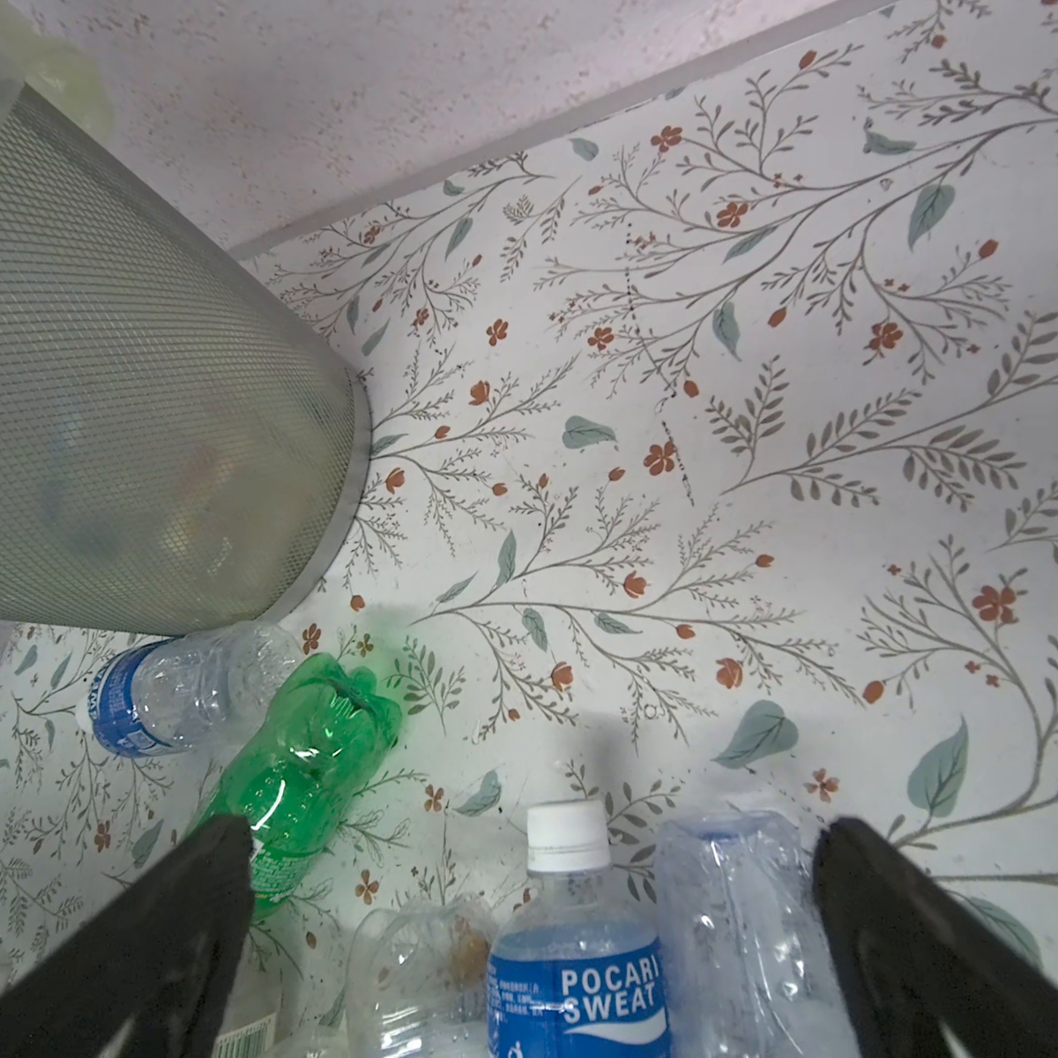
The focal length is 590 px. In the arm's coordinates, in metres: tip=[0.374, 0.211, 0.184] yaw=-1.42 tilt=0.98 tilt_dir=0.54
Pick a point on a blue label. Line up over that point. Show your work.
Blue label: pixel (564, 1008)
Where the gripper would land: (726, 826)
Offset right in the picture: about -0.051 m
Offset up in the picture: about -0.049 m
Picture right, in the arm's axes = (cos(yaw), sin(yaw)) = (cos(-1.42), sin(-1.42)) = (0.150, -0.989)
Picture up, in the arm's axes = (-sin(yaw), cos(yaw)) = (0.989, 0.150)
Move = offset right * picture right + offset up * picture up = -0.051 * (0.150, -0.989) + (-0.049) * (0.989, 0.150) = (-0.056, 0.043) m
New position = tip + move = (0.374, 0.211) + (-0.056, 0.043) = (0.318, 0.254) m
Length of the move = sqrt((-0.056)^2 + 0.043^2) = 0.071 m
Already lined up (within 0.02 m)? 0.071 >= 0.02, so no
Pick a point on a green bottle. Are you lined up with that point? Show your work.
Green bottle: pixel (300, 769)
Where the gripper would land: (726, 826)
Offset right in the picture: about -0.201 m
Offset up in the picture: about 0.017 m
Picture right, in the arm's axes = (cos(yaw), sin(yaw)) = (cos(-1.42), sin(-1.42)) = (0.150, -0.989)
Picture up, in the arm's axes = (-sin(yaw), cos(yaw)) = (0.989, 0.150)
Move = offset right * picture right + offset up * picture up = -0.201 * (0.150, -0.989) + 0.017 * (0.989, 0.150) = (-0.013, 0.201) m
New position = tip + move = (0.374, 0.211) + (-0.013, 0.201) = (0.361, 0.412) m
Length of the move = sqrt((-0.013)^2 + 0.201^2) = 0.201 m
Lined up (within 0.02 m)? 0.201 >= 0.02, so no
